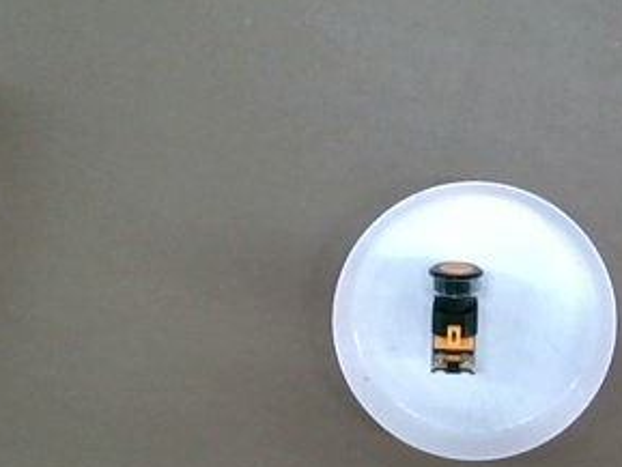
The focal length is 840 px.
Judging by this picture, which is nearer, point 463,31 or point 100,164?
point 463,31

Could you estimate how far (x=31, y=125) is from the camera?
0.60m

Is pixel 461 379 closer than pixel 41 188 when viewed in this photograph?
Yes

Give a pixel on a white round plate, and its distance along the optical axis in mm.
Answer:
(547, 381), 539 mm

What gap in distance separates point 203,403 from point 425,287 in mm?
177

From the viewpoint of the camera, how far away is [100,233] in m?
0.60

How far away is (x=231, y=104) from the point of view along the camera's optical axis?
0.57 m

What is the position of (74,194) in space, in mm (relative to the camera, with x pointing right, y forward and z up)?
(-161, 603, 26)

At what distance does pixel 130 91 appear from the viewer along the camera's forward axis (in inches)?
23.15

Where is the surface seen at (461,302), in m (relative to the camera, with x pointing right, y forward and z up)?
(0.094, 0.514, -0.043)

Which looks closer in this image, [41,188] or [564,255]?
[564,255]

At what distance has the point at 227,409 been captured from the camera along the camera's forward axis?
1.945 feet

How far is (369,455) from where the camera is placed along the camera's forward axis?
0.57 m

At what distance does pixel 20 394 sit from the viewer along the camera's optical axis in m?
0.62

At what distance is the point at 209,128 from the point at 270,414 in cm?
20.1

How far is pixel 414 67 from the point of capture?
21.52 inches

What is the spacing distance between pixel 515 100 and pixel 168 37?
0.771 feet

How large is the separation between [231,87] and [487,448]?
296 millimetres
